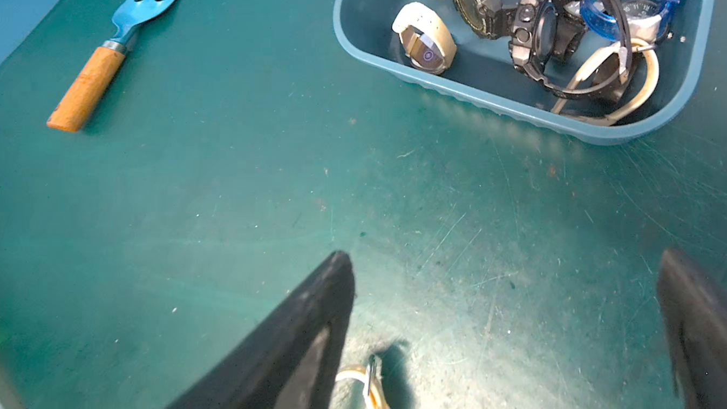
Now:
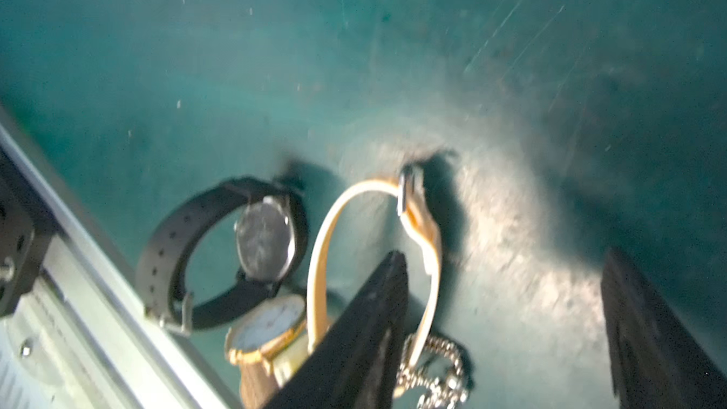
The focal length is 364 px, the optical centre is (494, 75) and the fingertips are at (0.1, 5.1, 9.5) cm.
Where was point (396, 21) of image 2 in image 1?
[370, 237]
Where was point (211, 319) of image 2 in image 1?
out of view
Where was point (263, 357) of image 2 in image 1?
out of view
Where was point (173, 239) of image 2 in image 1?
out of view
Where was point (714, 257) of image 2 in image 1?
out of view
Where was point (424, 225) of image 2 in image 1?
[382, 406]
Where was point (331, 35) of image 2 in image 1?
[319, 247]
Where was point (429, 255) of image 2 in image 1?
out of view
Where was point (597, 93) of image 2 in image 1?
[502, 291]
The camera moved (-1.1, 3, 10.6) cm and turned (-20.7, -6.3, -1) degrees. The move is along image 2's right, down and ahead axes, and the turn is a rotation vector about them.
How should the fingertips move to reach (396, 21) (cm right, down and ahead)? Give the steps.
Match in image 1: (370, 237)
Lens distortion: small, but non-square pixels can throw off triangulation
Depth by eye ≈ 17.7 cm
Right of the camera ≈ -4.8 cm
Down from the camera ≈ -2.4 cm
Offset = (right, down, depth) - fingertips = (-4.8, -2.4, 17.7) - (0.1, 5.1, 9.5) = (-4.9, -7.5, 8.2) cm
Would the fingertips close on that exact spot? no
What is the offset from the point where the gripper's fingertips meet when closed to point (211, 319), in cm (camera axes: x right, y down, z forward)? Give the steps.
Match in image 1: out of view, so can't triangulate
Depth by eye ≈ 15.3 cm
Right of the camera ≈ -11.9 cm
Down from the camera ≈ 9.6 cm
Offset = (right, down, depth) - fingertips = (-11.9, 9.6, 15.3) - (0.1, 5.1, 9.5) = (-12.0, 4.5, 5.8) cm
Would the fingertips close on that exact spot? no
